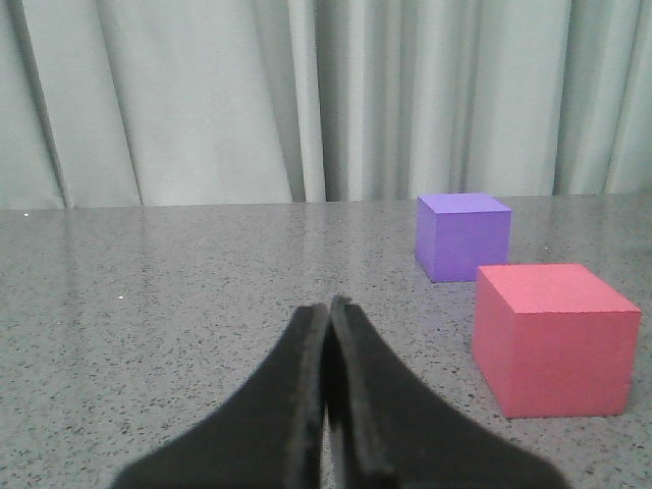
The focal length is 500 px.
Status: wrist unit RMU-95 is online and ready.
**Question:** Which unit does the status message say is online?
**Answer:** The unit that is online is RMU-95.

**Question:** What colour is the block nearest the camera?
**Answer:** The nearest block is pinkish-red.

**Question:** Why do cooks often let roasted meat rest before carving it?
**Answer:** Resting helps the meat hold on to more of its juices when it is cut.

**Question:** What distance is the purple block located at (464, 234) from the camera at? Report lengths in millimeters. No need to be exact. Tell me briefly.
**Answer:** 399 mm, roughly.

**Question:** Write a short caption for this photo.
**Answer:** Two coloured blocks rest on a speckled grey surface in front of a pale curtain.

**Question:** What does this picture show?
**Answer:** It shows a purple block and a pinkish-red block on a speckled grey surface, with a pale curtain behind and a dark, blurry gripper at the bottom edge.

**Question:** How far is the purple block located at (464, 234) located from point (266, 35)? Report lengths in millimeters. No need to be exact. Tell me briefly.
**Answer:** Estimated: 369 mm.

